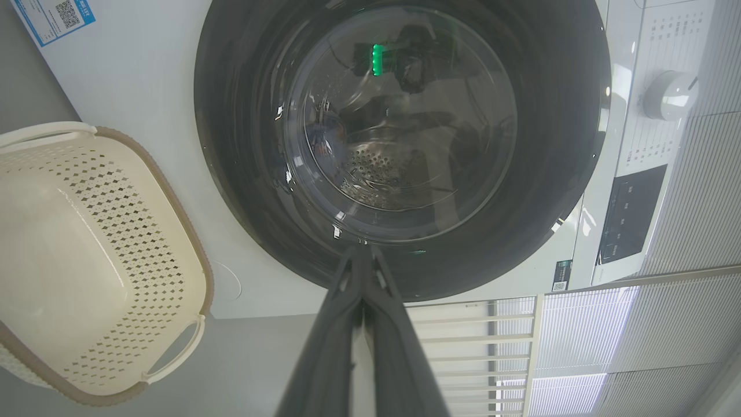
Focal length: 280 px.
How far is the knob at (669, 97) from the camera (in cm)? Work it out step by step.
Actual size ≈ 5.4 cm
Endpoints: (666, 120), (673, 71)
Size in pixels = √((673 − 666)² + (120 − 71)²) = 49 px
Distance from the camera = focal length × actual size / size in pixels = 280 × 5.4 / 49 = 30.9 cm
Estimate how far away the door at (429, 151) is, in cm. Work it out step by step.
Actual size ≈ 45.7 cm
Endpoints: (203, 151), (593, 151)
Size in pixels = 593 − 203 = 390 px
Distance from the camera = focal length × actual size / size in pixels = 280 × 45.7 / 390 = 32.8 cm
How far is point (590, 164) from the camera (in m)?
0.310
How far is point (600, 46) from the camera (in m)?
0.270
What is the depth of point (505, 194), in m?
0.360
